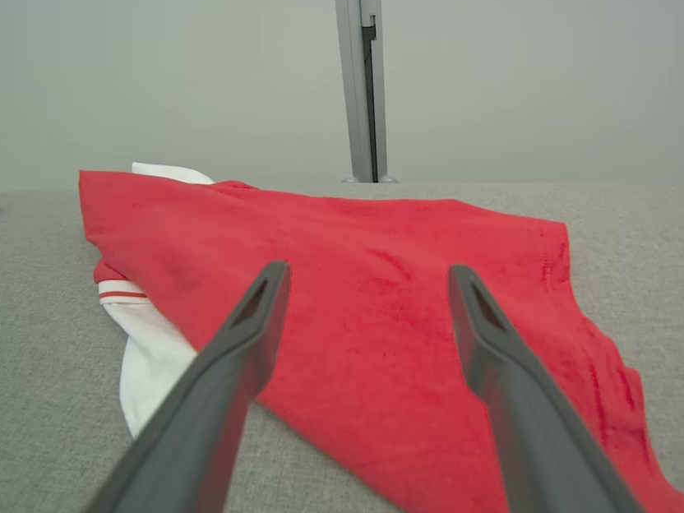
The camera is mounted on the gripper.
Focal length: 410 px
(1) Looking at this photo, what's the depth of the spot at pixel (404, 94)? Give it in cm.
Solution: Around 64.6 centimeters.
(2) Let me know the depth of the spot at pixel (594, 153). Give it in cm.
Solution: Around 62.5 centimeters.
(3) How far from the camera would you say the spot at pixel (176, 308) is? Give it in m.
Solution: Around 0.239 meters.
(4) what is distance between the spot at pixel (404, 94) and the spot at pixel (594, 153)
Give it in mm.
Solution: Around 327 millimeters.
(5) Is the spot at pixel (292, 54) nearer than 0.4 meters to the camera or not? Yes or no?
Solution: No.
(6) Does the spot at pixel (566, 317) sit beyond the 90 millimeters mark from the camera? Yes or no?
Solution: Yes.
